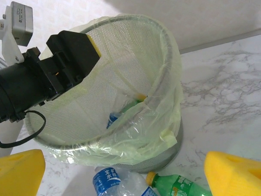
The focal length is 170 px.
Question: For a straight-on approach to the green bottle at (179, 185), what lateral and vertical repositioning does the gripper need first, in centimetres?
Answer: Adjust 10.7 centimetres to the right and 22.6 centimetres down.

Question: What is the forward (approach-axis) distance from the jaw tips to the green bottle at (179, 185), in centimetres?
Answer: 15.4 centimetres.

